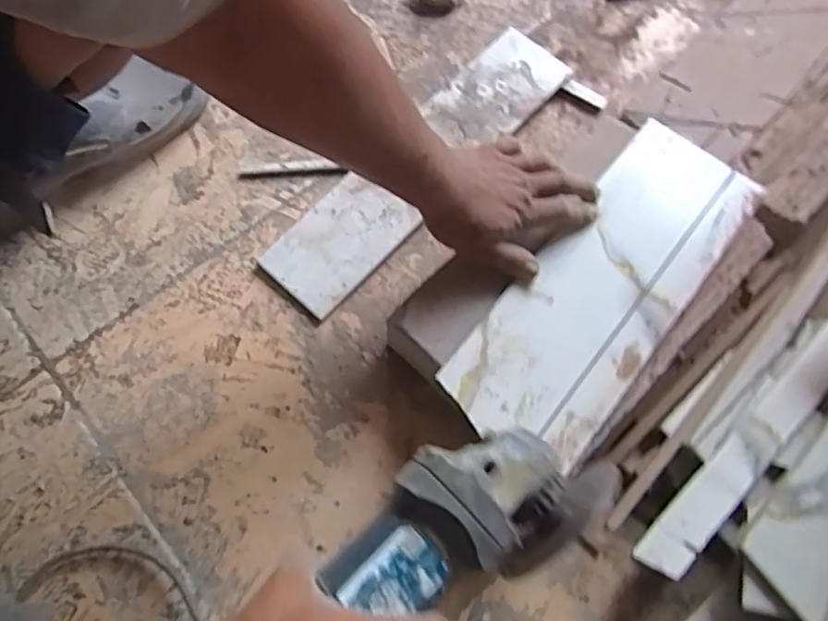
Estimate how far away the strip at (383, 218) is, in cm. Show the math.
Edges: (287, 292), (538, 45)
True size ≈ 37.2 cm
Size in the image = √((538 − 287)² + (292 − 45)²) = 352 px
Focal length ≈ 630 px
Distance = focal length × true size / size in the image = 630 × 37.2 / 352 = 66.6 cm
